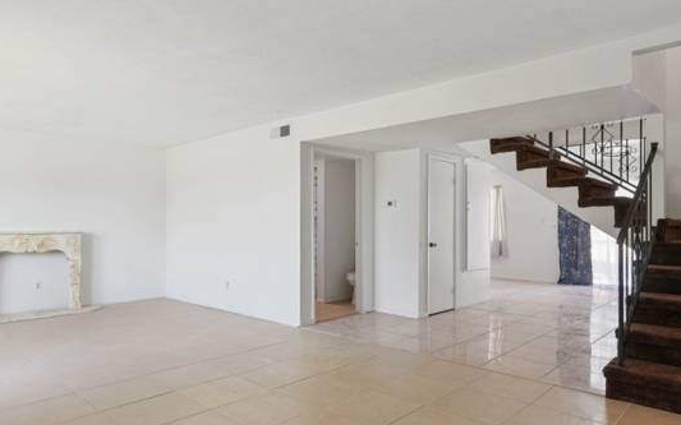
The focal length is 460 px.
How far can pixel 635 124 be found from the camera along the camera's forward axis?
7.39 metres

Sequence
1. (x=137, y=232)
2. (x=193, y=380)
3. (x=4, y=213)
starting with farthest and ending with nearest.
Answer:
(x=137, y=232), (x=4, y=213), (x=193, y=380)

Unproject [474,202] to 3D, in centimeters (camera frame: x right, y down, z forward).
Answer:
(213, -16, 719)

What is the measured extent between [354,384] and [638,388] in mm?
2059

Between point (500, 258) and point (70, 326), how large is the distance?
8.59m

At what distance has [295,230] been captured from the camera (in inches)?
225

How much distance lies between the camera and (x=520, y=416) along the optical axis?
3.02m

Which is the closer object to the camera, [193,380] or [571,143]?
[193,380]

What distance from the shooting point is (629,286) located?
4.15m

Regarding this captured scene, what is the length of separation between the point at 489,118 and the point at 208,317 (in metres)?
4.53

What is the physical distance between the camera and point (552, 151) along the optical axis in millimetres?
5982

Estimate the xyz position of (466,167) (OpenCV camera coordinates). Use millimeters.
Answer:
(1969, -691, 7047)

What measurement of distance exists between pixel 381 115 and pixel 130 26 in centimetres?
251

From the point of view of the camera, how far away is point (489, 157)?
6202mm

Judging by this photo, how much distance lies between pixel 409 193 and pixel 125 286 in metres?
4.95

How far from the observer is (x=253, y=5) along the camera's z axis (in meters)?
2.78

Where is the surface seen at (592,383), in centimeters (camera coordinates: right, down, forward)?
(201, 137, 360)

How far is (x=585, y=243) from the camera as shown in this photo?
919cm

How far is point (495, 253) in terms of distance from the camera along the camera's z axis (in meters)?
10.7

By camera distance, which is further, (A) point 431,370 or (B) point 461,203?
(B) point 461,203

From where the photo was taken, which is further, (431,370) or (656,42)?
(431,370)

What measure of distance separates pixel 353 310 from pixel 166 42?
4533 millimetres

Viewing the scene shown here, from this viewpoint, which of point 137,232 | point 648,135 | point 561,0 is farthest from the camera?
point 137,232
